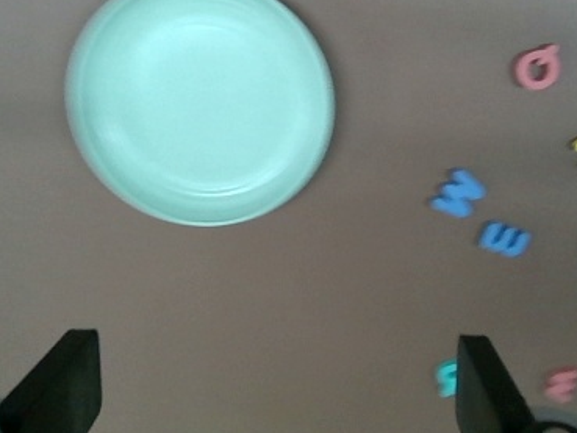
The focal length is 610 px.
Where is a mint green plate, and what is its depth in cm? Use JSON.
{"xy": [199, 89], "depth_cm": 48.0}
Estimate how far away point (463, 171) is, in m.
0.510
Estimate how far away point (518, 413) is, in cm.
11.5
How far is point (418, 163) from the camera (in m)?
0.508
